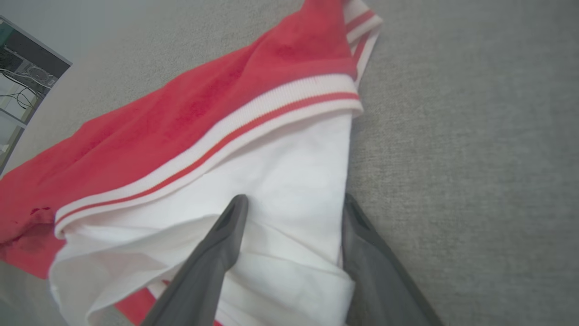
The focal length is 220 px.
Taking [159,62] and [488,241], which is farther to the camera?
[159,62]

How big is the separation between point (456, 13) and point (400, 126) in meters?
0.06

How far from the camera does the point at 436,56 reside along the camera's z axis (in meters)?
0.09

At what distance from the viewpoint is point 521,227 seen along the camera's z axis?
0.214 feet

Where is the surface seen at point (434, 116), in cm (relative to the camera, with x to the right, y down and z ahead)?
(5.5, -2.5, 8.4)

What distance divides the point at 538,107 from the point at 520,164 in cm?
2.1

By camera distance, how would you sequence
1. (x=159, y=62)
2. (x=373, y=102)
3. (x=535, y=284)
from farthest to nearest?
(x=159, y=62) → (x=373, y=102) → (x=535, y=284)

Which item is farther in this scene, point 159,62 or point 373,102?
point 159,62

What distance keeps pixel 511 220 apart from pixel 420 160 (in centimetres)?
3.2

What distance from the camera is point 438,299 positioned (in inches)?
2.74

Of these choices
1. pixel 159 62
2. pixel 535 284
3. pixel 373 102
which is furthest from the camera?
pixel 159 62

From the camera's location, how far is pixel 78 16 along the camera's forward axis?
2.050ft

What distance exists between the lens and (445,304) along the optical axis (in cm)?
6.9

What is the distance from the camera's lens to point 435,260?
2.85 inches

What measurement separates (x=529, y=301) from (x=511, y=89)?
0.07 metres

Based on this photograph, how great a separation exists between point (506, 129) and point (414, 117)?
2.9cm

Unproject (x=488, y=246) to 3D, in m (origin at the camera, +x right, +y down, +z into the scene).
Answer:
(0.062, 0.021, 0.068)

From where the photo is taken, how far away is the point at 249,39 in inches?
5.78

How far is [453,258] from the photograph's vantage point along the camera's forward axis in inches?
2.78

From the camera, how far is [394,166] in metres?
0.09

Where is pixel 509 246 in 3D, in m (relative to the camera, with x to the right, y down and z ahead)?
(0.067, 0.020, 0.066)

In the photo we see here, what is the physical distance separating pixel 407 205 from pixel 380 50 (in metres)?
0.07
